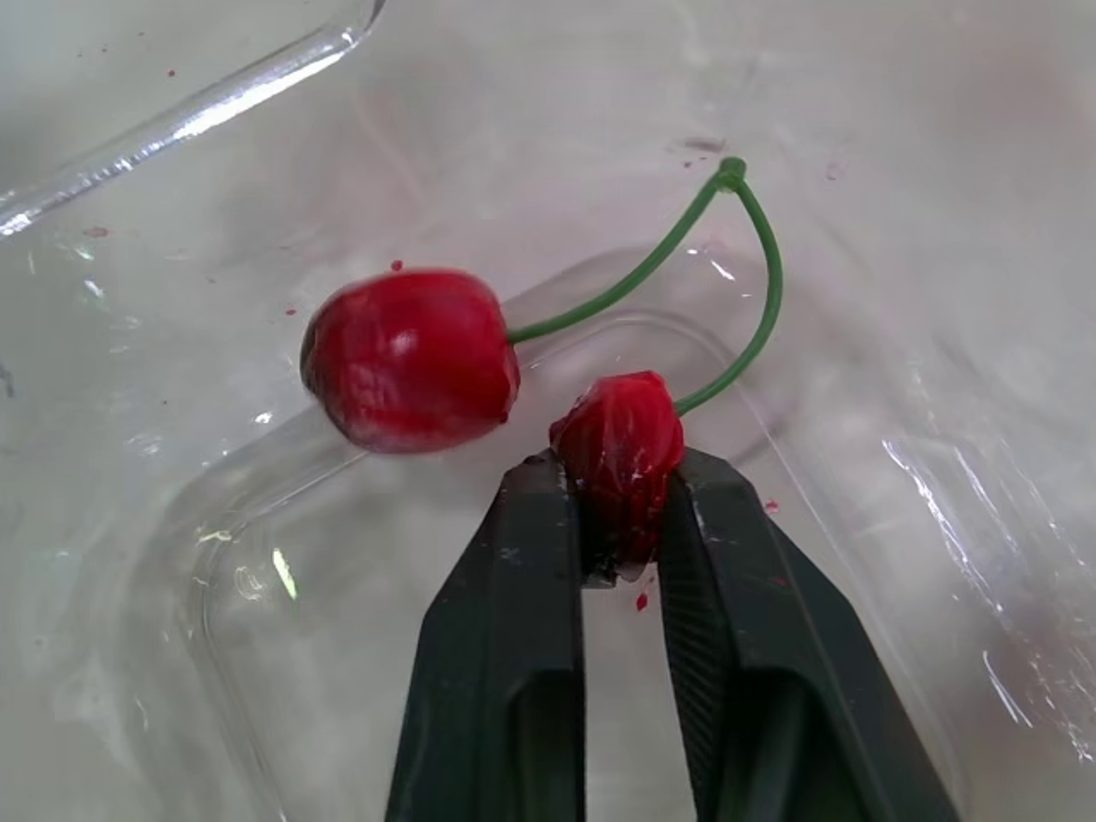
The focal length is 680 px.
The real width of the cherry at pixel (408, 363) is roughly 3 cm.
The distance between the lens and the cherry at pixel (408, 363) is 9 cm.
